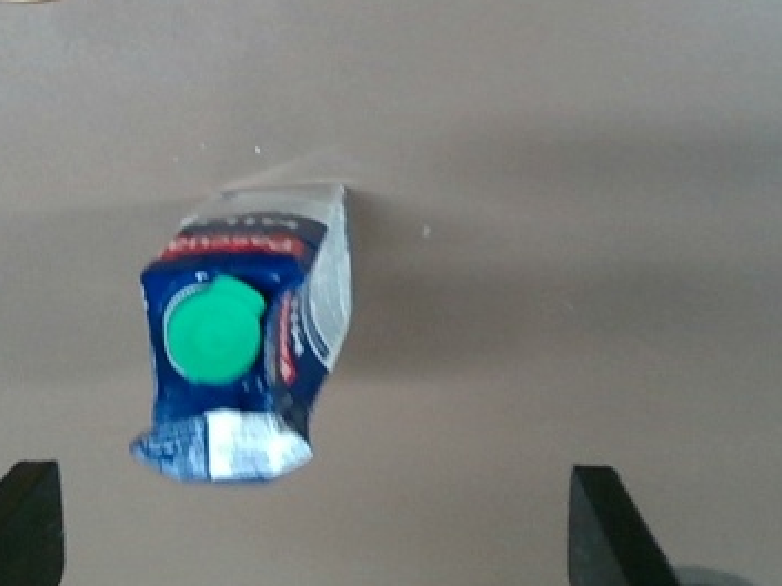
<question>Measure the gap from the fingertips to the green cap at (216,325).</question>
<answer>130 mm</answer>
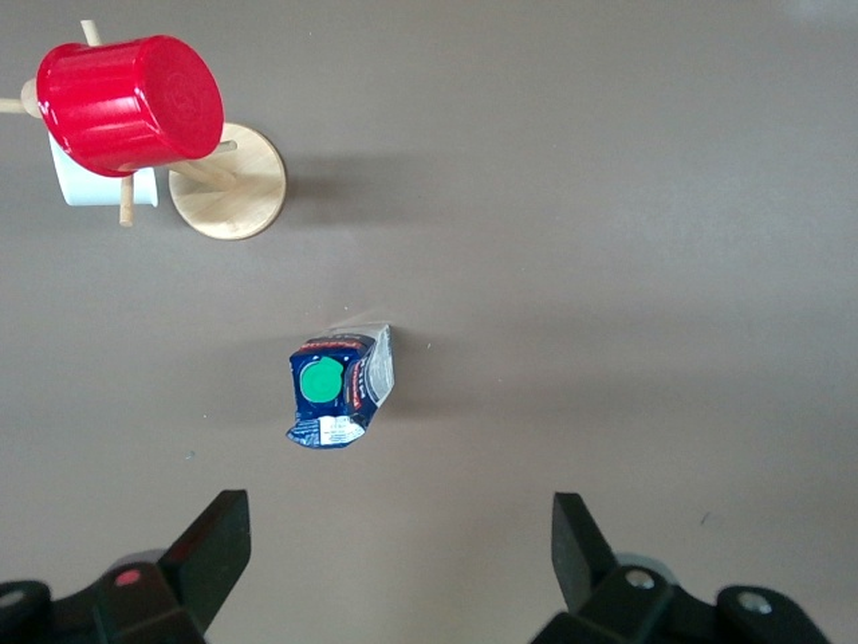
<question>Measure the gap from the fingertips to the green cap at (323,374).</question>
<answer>251 mm</answer>
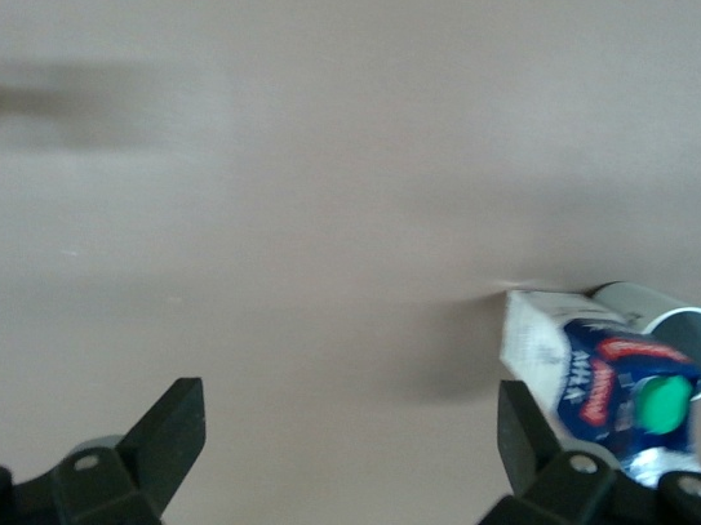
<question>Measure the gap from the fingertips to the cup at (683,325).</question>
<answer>411 mm</answer>
